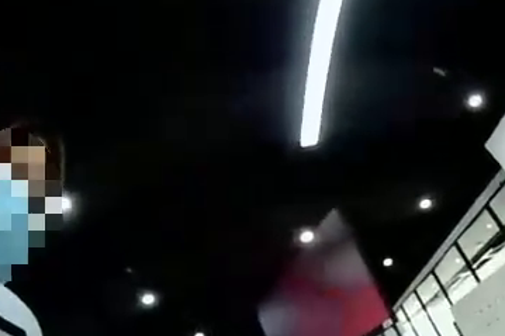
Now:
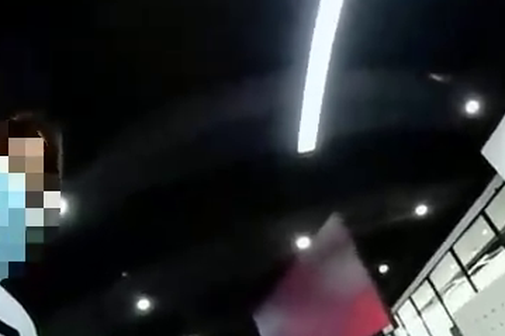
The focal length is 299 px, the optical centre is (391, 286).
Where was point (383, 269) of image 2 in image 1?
[387, 262]
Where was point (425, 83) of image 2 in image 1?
[428, 77]
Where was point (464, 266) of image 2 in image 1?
[469, 260]
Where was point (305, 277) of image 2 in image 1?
[308, 272]
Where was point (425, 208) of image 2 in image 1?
[429, 202]
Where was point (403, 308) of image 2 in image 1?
[407, 302]
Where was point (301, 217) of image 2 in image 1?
[304, 211]
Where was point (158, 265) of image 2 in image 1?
[162, 260]
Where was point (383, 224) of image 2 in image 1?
[386, 217]
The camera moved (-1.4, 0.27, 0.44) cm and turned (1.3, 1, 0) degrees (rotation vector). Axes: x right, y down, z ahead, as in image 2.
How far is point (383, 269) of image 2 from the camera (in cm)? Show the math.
Same point in image 1: (387, 262)
Lens distortion: small
Without the rotation = (387, 262) rotated by (-1.3, -1, 0) degrees = (382, 269)
Parallax in x = 382 - 383 = -1 px, too small to triangulate
Depth ≈ 503.3 cm
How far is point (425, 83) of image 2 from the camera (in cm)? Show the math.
Same point in image 1: (428, 77)
Lens distortion: too large to triangulate
Depth ≈ 224.9 cm
